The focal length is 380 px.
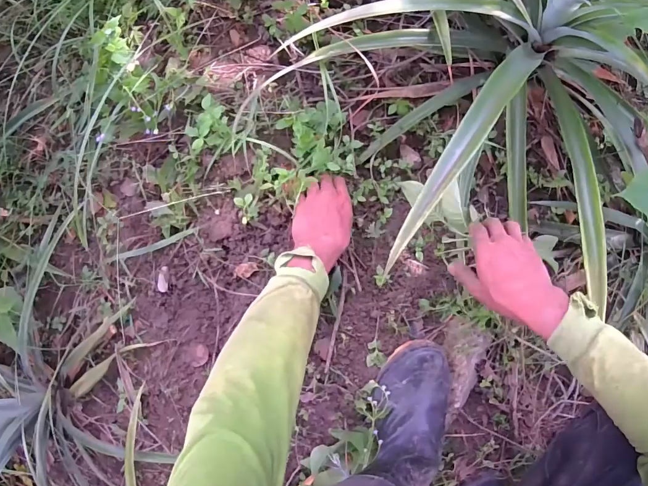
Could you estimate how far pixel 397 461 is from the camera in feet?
1.24

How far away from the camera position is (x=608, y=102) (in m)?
0.45

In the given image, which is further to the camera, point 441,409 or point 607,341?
point 441,409

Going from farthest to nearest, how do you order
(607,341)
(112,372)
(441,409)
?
(112,372), (441,409), (607,341)

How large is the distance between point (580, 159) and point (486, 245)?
24.9 centimetres

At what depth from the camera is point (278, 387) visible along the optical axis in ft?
1.19

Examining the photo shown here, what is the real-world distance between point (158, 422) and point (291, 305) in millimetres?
390

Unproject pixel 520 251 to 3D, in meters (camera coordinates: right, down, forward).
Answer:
(0.220, 0.008, 0.386)

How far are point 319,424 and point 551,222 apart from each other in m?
0.55

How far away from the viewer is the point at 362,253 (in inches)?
23.66

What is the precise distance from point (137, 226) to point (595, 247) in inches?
29.56

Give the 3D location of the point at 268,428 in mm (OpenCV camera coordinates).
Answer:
(-58, 173, 326)

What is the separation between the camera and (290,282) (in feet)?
1.48

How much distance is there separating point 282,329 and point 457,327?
30.7 cm

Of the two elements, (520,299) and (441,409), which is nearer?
(520,299)

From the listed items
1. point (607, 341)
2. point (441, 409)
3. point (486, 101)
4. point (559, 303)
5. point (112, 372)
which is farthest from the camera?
point (112, 372)

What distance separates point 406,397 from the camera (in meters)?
0.51

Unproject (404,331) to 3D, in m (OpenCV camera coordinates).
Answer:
(0.123, 0.138, 0.566)

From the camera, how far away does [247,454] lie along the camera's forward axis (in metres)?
0.28

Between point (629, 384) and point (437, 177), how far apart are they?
0.29m

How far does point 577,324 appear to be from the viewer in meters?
0.31

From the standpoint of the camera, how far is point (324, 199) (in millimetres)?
554
